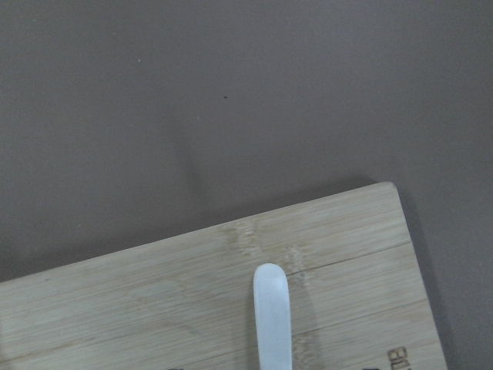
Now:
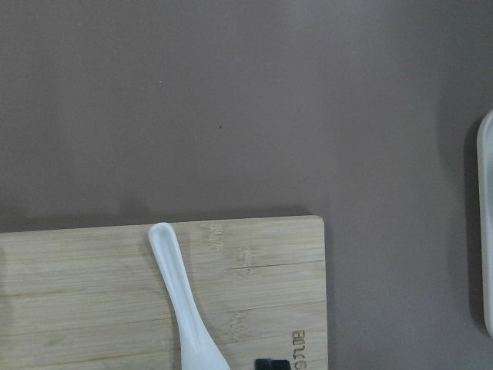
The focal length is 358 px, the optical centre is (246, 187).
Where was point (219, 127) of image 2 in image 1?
[224, 97]
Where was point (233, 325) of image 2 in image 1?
[297, 355]
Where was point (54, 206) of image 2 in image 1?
[47, 240]
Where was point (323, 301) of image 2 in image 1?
[424, 300]
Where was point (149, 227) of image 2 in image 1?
[157, 243]
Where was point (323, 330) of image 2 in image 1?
[434, 342]
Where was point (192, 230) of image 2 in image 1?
[213, 236]
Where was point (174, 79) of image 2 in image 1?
[154, 53]
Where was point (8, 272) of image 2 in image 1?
[5, 330]
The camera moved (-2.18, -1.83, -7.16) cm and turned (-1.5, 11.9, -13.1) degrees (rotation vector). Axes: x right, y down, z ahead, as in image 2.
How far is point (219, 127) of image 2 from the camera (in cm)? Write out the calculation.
Same point in image 1: (224, 97)
Lens distortion: small
Without the rotation = (224, 97) rotated by (1.5, -11.9, 13.1) degrees = (171, 73)
Parallax in y = 73 - 127 = -54 px
Pixels from centre = 73 - 187 = -114 px
Depth = (focal length × move down - pixels from centre × move ahead) / parallax = (358 × (-1.83) - (-114) × (-7.16)) / (-54) = (-655.14 - 816.24) / (-54) = -1471.38 / (-54) = 27.2 cm
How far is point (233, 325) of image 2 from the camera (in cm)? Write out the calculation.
Same point in image 1: (297, 355)
Lens distortion: small
Without the rotation = (297, 355) rotated by (1.5, -11.9, 13.1) degrees = (185, 343)
Parallax in x = 185 - 233 = -48 px
Pixels from centre = 185 - 246 = -61 px
Depth = (focal length × move right - pixels from centre × move ahead) / parallax = (358 × (-2.18) - (-61) × (-7.16)) / (-48) = (-780.44 - 436.76) / (-48) = -1217.2 / (-48) = 25.4 cm
